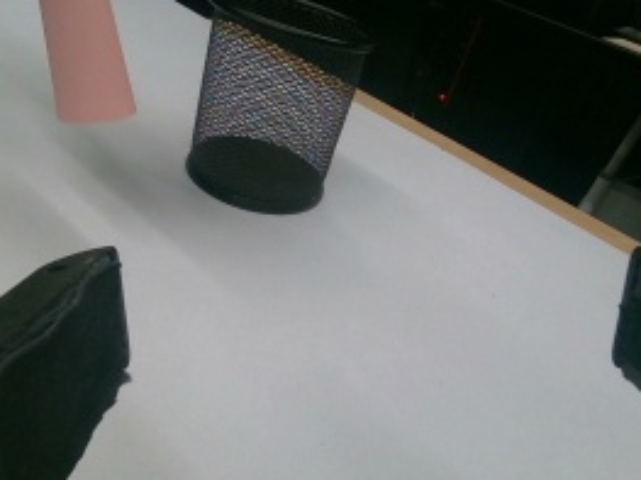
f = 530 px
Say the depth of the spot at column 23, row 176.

The depth is 25.7 cm.

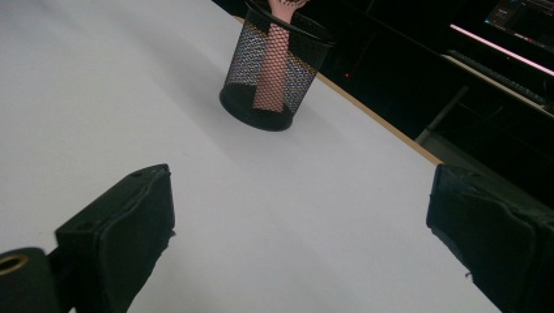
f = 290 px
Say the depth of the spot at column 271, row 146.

The depth is 26.5 cm.

